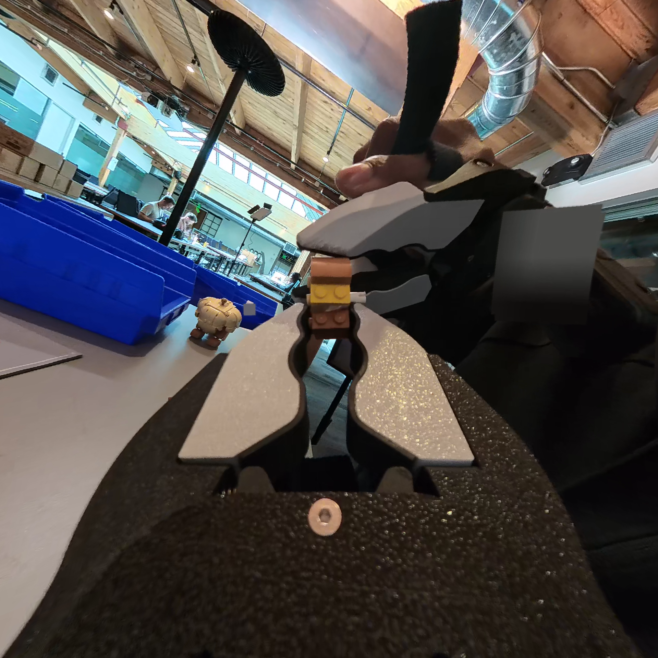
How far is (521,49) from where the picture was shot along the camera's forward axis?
1.457 m

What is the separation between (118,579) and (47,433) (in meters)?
0.222

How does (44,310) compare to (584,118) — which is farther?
(584,118)

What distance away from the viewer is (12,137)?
1.996 metres

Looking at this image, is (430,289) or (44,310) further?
(44,310)

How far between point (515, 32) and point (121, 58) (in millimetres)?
6541

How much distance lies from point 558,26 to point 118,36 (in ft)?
21.543

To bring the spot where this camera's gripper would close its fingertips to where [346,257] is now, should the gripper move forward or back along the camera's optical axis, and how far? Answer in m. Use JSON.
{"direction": "back", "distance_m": 0.024}

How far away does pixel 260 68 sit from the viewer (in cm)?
138.9

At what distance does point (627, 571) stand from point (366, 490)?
188mm

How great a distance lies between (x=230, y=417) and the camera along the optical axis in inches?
2.81

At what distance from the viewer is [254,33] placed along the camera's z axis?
1.233 metres

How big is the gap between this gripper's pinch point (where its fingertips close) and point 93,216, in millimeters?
959

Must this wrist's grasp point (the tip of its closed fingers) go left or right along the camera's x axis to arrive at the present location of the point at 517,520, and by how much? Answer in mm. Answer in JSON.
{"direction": "right", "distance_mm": 36}

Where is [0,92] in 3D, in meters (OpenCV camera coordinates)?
(-5.596, -4.022, 4.698)

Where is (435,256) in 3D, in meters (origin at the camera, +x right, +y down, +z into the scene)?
(0.065, -0.044, 0.170)

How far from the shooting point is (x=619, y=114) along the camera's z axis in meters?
1.871

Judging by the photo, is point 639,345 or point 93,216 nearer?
point 639,345

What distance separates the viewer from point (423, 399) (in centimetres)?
7.7

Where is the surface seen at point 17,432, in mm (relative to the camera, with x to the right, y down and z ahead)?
(-204, 68, 181)

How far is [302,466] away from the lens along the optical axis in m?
0.278

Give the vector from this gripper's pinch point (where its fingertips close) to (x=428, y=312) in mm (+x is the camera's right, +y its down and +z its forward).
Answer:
(73, -1, 57)

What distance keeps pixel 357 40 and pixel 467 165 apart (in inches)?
100.97

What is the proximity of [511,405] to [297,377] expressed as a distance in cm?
24.4

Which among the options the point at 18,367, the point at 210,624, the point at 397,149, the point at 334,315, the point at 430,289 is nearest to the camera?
the point at 210,624

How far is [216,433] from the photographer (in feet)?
0.221

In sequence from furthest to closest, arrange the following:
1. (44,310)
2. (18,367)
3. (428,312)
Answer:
(44,310), (18,367), (428,312)
